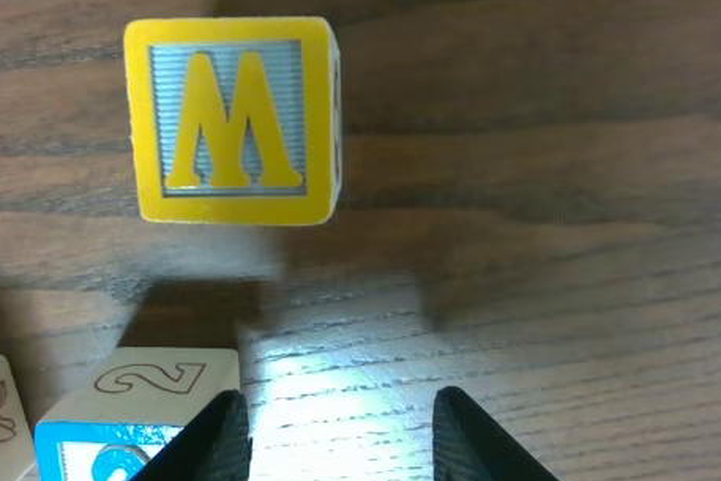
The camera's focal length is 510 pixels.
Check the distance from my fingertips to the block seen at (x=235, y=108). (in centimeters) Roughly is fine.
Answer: 6 centimeters.
